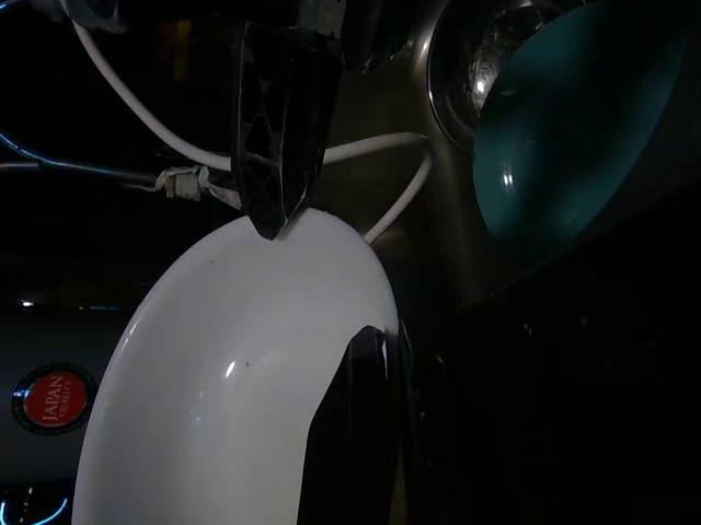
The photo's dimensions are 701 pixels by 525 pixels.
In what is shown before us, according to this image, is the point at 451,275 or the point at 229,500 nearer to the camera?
the point at 229,500

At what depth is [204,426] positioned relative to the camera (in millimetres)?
169

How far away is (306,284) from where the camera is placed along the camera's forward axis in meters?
0.147

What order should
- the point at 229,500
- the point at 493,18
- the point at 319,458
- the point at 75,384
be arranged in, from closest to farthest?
the point at 319,458 < the point at 229,500 < the point at 75,384 < the point at 493,18

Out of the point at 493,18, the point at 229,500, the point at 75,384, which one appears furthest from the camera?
the point at 493,18

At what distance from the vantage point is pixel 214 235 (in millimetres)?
157

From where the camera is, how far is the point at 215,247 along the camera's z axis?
158 mm

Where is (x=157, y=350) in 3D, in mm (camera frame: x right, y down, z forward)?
(-75, 34, 166)

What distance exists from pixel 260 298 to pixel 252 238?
0.077 feet

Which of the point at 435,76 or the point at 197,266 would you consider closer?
the point at 197,266

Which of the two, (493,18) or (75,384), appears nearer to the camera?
(75,384)

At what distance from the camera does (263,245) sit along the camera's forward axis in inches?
5.94

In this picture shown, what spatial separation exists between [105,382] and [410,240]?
0.352m

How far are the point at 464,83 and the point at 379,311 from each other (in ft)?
1.441

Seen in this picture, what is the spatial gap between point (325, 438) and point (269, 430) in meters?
0.096

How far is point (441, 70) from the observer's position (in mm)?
468

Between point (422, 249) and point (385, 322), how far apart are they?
0.378 m

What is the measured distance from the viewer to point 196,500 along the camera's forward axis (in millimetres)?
157

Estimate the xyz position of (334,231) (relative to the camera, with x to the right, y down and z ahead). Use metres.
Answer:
(-0.006, -0.008, 0.127)

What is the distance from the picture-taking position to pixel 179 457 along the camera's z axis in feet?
0.540

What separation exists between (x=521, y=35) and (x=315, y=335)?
41.6 centimetres

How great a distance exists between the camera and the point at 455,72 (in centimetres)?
47.2

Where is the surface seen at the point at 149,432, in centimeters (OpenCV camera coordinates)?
(-7.6, 6.4, 16.3)
